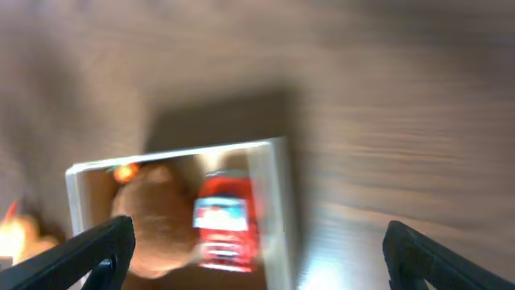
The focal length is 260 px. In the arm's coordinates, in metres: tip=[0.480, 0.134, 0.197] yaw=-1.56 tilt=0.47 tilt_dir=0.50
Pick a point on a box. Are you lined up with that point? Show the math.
Box: pixel (260, 155)
Spot straight below the gripper: (298, 172)
Error right in the picture ≈ -0.043 m
Error up in the picture ≈ 0.017 m
Picture right, in the arm's axes = (cos(yaw), sin(yaw)) = (cos(-1.56), sin(-1.56)) = (0.011, -1.000)
Picture up, in the arm's axes = (-sin(yaw), cos(yaw)) = (1.000, 0.011)
Move = error right × picture right + error up × picture up = -0.043 × (0.011, -1.000) + 0.017 × (1.000, 0.011) = (0.017, 0.043) m
Goal = tip + move = (0.480, 0.134) + (0.017, 0.043) = (0.497, 0.177) m
Distance to move = √(0.017² + 0.043²) = 0.046 m
Lined up (within 0.02 m)? 0.046 ≥ 0.02, so no
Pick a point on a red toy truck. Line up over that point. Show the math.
Red toy truck: pixel (224, 218)
Spot straight below the gripper: (298, 172)
Error right in the picture ≈ -0.062 m
Error up in the picture ≈ -0.036 m
Picture right, in the arm's axes = (cos(yaw), sin(yaw)) = (cos(-1.56), sin(-1.56)) = (0.011, -1.000)
Picture up, in the arm's axes = (-sin(yaw), cos(yaw)) = (1.000, 0.011)
Move = error right × picture right + error up × picture up = -0.062 × (0.011, -1.000) + (-0.036) × (1.000, 0.011) = (-0.037, 0.062) m
Goal = tip + move = (0.480, 0.134) + (-0.037, 0.062) = (0.443, 0.196) m
Distance to move = √((-0.037)² + 0.062²) = 0.072 m
Lined up before the move (within 0.02 m)? 0.072 ≥ 0.02, so no
